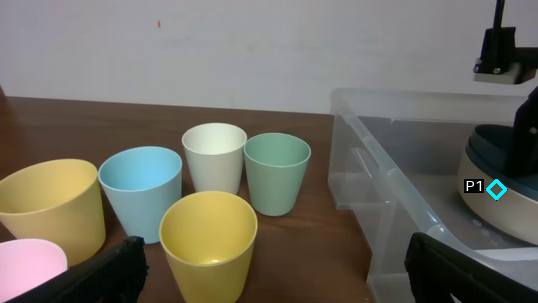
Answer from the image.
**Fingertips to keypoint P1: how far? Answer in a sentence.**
The Euclidean distance from the gripper fingertips to keypoint P1 is 32.6 centimeters.

